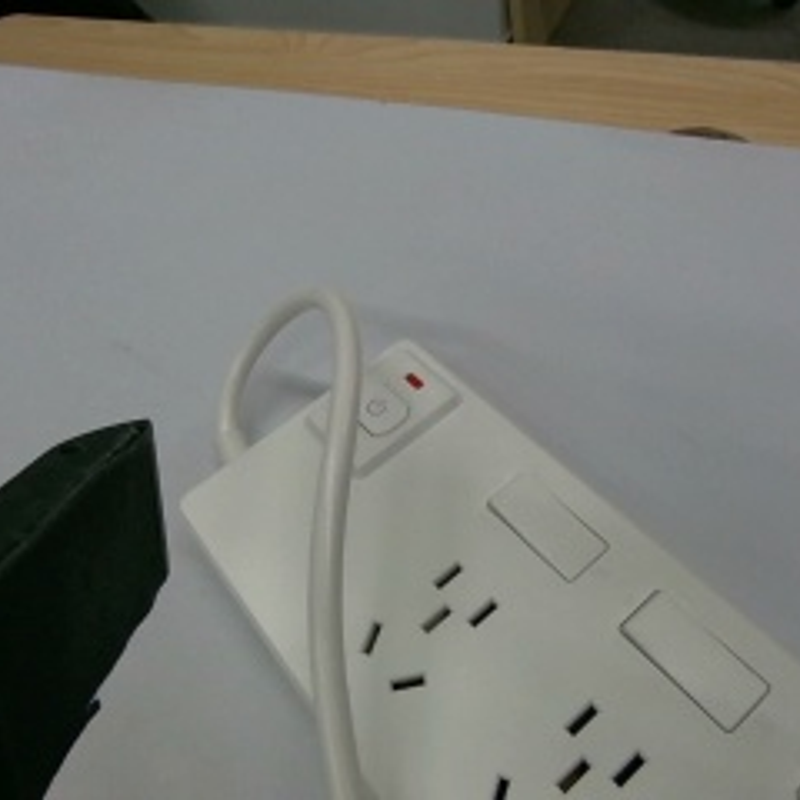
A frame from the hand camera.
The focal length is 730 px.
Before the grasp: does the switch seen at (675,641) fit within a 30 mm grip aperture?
yes

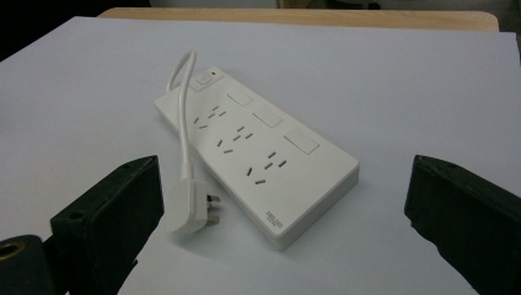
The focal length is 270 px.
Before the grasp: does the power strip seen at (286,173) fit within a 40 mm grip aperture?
no

